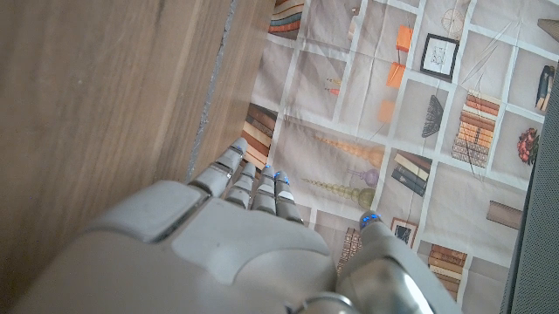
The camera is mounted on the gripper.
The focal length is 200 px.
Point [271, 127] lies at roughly fifty-four centimetres from the camera.
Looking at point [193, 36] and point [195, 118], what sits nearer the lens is point [193, 36].
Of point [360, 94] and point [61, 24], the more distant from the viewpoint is point [360, 94].
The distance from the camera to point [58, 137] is ten centimetres.
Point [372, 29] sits fifty-four centimetres from the camera.
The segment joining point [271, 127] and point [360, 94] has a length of twenty-six centimetres.
